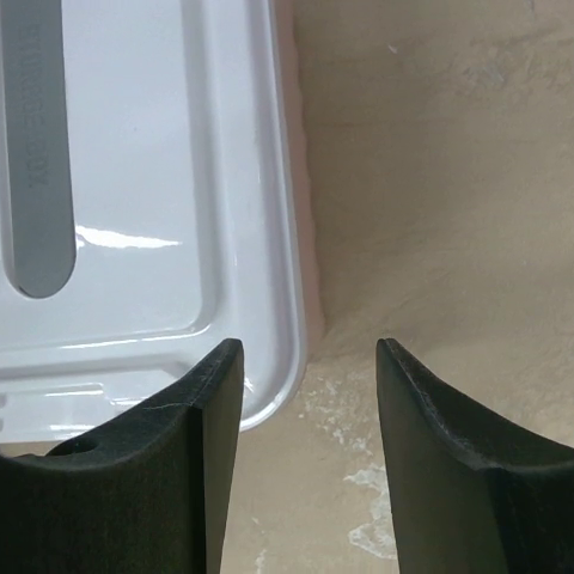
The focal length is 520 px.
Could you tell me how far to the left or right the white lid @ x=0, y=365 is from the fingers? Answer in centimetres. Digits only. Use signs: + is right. -13.3
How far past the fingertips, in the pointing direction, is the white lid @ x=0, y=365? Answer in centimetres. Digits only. 3.3
